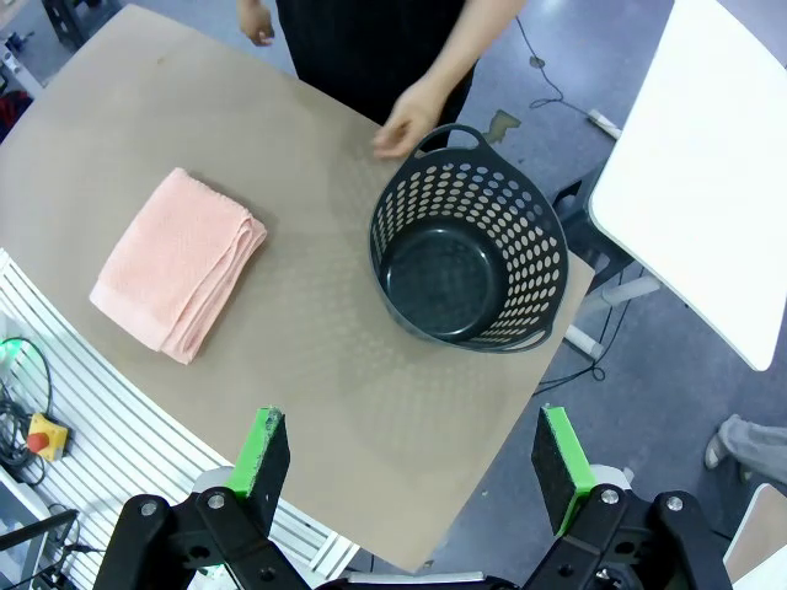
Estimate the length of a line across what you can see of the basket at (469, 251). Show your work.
True size ≈ 26.0 cm
Edge pixels: (390, 182), (550, 331)
Size in the image = √((550 - 390)² + (331 - 182)²) = 219 px
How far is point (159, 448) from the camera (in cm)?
74.3
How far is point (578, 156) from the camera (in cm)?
184.0
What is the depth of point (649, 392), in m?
1.658
